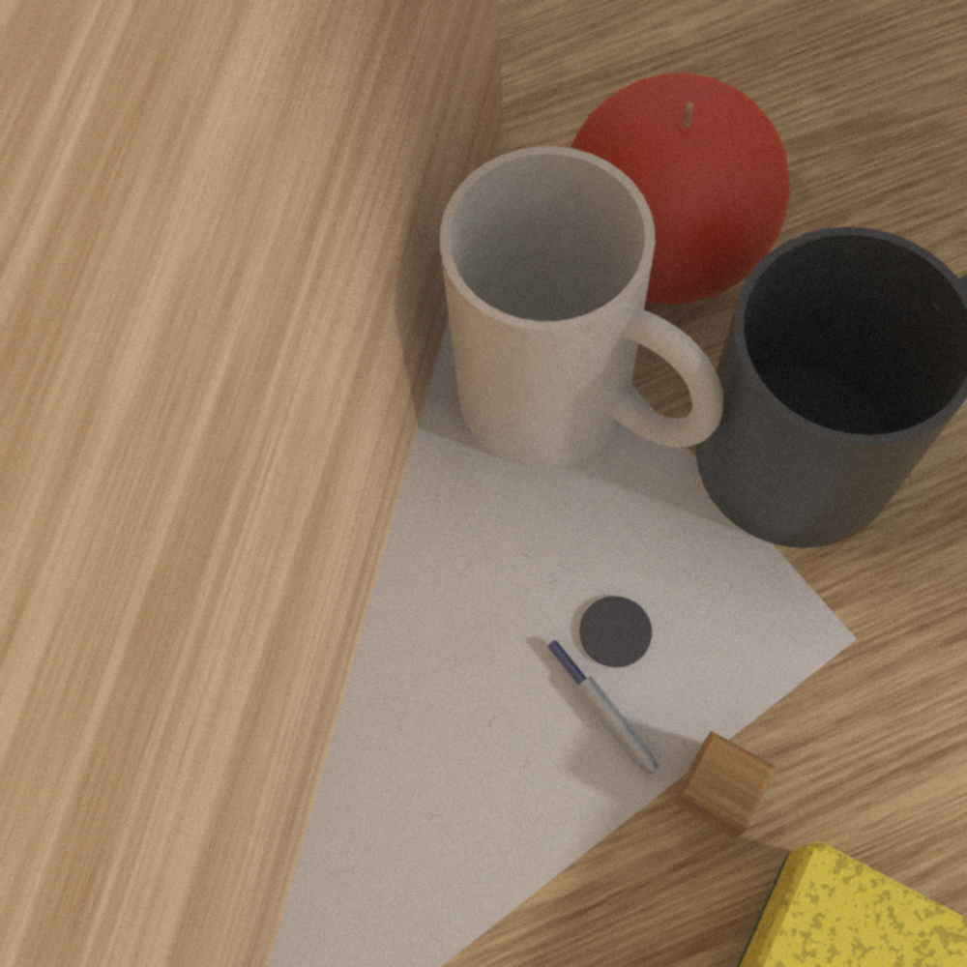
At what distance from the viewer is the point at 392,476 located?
1.454 ft

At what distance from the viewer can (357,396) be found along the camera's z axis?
366mm

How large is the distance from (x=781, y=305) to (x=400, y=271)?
133 mm

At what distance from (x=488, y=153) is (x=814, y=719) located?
0.835ft

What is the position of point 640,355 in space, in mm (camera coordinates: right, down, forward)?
(61, -50, 483)

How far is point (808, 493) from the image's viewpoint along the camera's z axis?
404 millimetres

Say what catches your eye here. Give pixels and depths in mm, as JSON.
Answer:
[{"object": "mug", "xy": [559, 267], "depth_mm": 451}, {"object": "cube", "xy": [724, 785], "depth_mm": 399}]

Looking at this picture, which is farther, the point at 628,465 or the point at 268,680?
the point at 628,465

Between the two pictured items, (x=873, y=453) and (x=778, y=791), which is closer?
(x=873, y=453)

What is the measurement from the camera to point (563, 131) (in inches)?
20.59

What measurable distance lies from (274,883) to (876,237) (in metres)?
0.275

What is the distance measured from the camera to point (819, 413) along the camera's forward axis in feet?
1.531

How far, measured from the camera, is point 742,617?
0.443m

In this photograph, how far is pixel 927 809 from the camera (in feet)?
1.369

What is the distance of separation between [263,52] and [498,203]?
0.180m

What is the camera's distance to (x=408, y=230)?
0.388m

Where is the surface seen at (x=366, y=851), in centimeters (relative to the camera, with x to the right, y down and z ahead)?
(-3.9, 12.3, 41.8)
